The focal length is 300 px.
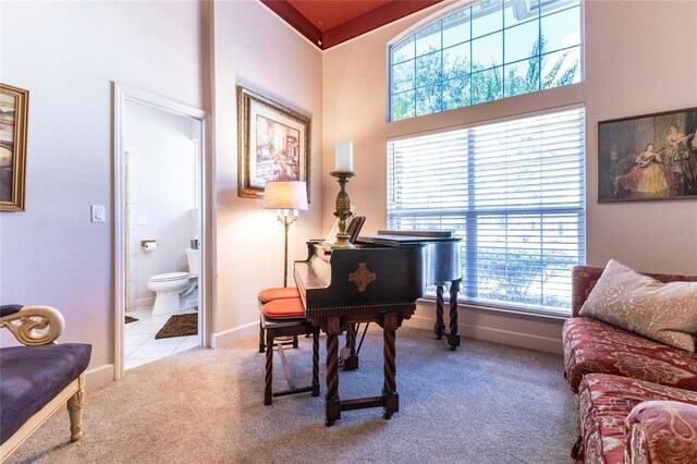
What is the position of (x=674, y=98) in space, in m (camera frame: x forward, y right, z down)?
(2.21, 2.38, -0.97)

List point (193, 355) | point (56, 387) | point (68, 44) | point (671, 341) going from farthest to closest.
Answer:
point (193, 355), point (68, 44), point (671, 341), point (56, 387)

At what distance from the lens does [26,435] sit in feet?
3.82

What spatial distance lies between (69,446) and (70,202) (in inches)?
54.7

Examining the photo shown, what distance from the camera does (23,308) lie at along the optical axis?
1409 mm

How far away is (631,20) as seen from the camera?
2346mm

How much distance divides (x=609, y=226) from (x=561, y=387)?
1.34 m

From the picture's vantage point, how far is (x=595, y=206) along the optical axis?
97.7 inches

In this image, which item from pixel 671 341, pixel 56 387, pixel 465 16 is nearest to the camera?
pixel 56 387

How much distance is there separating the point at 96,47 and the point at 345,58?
260 cm

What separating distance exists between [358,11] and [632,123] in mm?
2991

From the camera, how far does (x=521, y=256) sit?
111 inches

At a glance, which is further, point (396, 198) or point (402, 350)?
point (396, 198)

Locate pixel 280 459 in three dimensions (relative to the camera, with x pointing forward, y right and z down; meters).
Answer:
(1.41, -0.32, 1.06)

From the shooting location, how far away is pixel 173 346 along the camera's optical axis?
9.13 ft

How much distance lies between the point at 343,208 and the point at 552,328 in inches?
86.9

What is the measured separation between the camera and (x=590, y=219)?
2.50 meters

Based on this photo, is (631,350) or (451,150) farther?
(451,150)

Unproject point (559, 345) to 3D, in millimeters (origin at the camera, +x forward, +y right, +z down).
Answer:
(2594, 1806, 976)

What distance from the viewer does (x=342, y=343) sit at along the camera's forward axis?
2.86 metres

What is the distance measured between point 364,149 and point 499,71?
62.1 inches

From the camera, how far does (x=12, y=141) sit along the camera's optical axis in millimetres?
1724

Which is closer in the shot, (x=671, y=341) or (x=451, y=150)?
(x=671, y=341)
